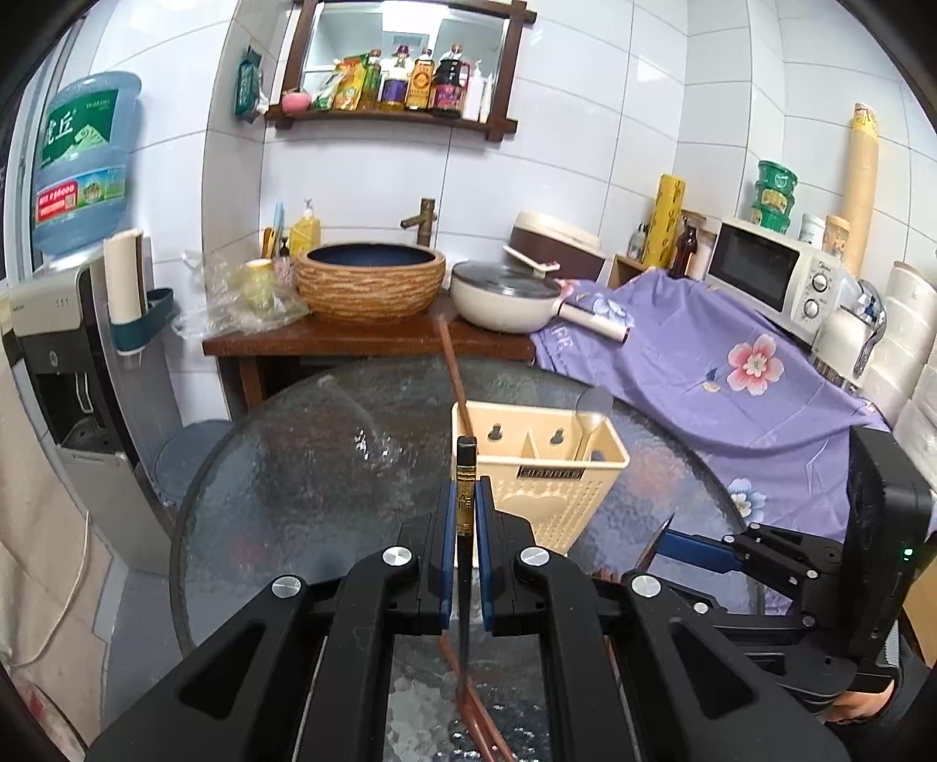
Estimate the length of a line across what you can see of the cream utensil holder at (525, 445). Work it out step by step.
True size ≈ 14.2 cm
Edge pixels: (468, 411), (601, 501)
Size in pixels = √((601 - 468)² + (501 - 411)²) = 161 px
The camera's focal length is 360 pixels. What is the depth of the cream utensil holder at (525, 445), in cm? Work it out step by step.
Distance from the camera = focal length · true size / size in pixels = 360 · 14.2 / 161 = 31.8 cm
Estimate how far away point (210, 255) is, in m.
0.63
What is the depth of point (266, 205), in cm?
89.6
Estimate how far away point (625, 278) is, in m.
1.23
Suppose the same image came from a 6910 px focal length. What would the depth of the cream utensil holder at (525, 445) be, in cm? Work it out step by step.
Distance from the camera = focal length · true size / size in pixels = 6910 · 14.2 / 161 = 609.5 cm
